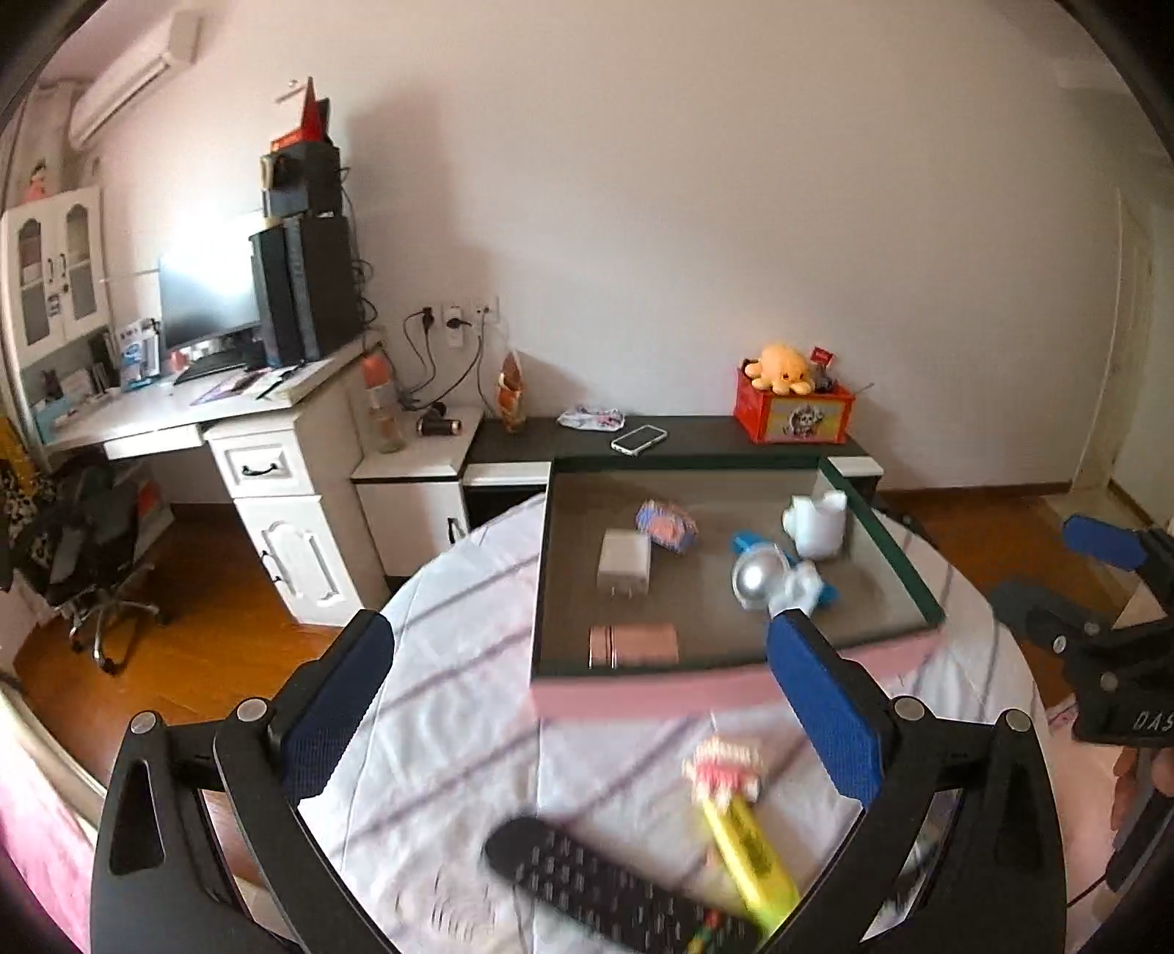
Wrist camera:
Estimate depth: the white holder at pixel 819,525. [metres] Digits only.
0.337
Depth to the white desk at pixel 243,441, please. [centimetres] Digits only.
81.6
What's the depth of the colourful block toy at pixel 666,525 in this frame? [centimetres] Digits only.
35.2
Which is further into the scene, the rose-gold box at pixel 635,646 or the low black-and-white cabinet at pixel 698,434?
low black-and-white cabinet
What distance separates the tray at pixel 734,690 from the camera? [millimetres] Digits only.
234
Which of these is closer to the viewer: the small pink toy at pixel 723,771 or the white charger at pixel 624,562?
small pink toy
